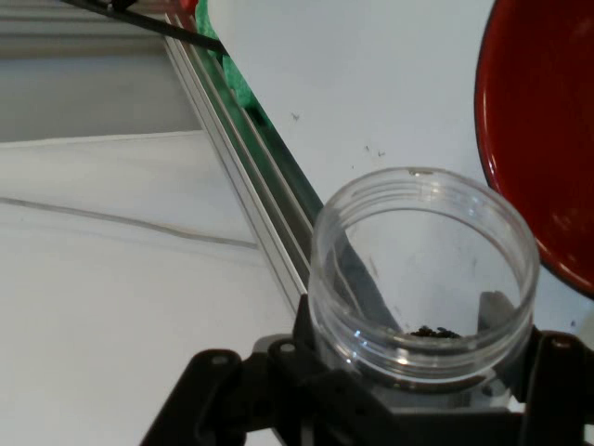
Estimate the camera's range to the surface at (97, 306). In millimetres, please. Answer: 650mm
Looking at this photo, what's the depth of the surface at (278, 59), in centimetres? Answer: 58.2cm
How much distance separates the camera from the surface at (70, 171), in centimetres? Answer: 79.7cm
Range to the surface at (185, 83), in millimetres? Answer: 961mm
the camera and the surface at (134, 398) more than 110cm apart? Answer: No
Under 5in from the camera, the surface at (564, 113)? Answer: No
